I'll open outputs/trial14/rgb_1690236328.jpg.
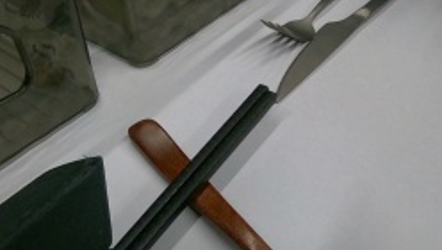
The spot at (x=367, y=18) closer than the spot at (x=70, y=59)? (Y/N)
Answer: N
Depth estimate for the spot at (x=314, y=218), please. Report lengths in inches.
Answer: 6.9
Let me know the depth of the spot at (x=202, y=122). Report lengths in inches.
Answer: 8.5
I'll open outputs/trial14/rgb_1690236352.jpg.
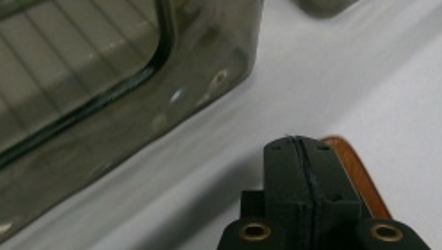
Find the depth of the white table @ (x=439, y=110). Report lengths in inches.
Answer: 5.0
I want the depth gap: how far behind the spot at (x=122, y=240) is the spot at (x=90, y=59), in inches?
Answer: 0.9
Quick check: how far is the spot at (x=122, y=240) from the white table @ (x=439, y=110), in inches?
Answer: 4.4
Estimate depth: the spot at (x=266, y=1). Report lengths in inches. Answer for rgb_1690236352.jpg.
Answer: 5.9
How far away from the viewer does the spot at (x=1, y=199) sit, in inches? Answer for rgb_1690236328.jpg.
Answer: 7.1
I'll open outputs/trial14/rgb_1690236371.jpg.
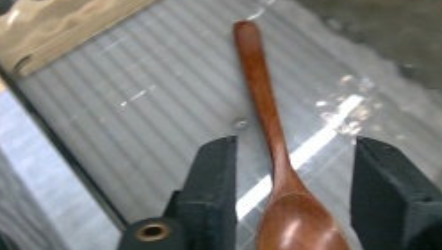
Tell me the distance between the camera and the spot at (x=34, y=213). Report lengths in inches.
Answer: 7.7
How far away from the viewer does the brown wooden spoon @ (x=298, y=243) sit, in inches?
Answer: 6.4
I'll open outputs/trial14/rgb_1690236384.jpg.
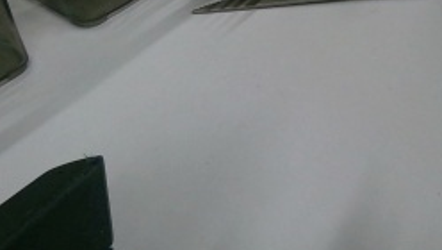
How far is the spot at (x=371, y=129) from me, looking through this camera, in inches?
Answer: 7.1
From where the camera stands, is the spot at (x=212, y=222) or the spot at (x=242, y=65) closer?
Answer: spot at (x=212, y=222)
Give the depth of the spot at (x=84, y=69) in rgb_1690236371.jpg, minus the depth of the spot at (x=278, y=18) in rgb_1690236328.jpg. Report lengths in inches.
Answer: -1.9
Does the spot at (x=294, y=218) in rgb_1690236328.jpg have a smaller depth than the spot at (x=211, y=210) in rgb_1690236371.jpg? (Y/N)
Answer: N
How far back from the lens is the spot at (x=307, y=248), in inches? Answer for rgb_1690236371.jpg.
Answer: 6.3
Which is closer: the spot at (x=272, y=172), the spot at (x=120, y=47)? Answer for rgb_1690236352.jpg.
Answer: spot at (x=272, y=172)
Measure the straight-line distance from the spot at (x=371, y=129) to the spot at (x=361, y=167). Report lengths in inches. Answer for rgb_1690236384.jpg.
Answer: 1.0
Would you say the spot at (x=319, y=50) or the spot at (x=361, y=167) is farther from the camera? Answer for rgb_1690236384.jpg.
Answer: spot at (x=319, y=50)
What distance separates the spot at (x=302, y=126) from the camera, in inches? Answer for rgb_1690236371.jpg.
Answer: 8.2
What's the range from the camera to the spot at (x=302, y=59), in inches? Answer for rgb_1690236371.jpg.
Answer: 9.1
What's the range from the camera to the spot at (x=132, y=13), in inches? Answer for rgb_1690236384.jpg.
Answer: 8.8
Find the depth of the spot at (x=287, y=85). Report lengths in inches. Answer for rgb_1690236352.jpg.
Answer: 5.3
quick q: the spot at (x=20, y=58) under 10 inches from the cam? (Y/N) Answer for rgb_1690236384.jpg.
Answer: Y
